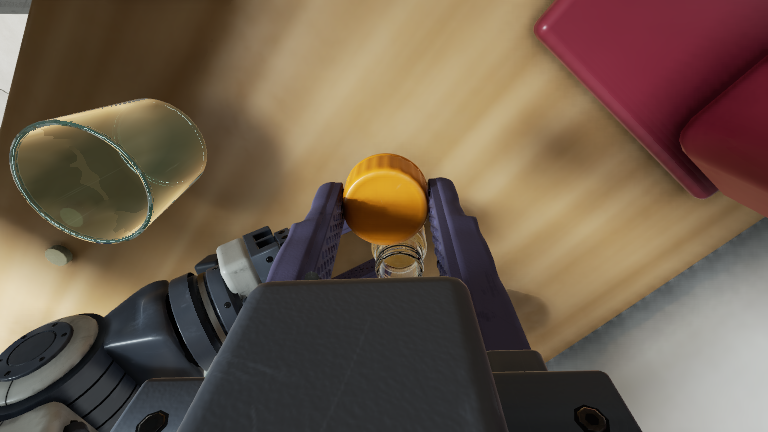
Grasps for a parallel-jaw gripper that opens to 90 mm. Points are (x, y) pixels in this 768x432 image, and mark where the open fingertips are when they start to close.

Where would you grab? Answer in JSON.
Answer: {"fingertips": [[42, 238], [79, 267]]}

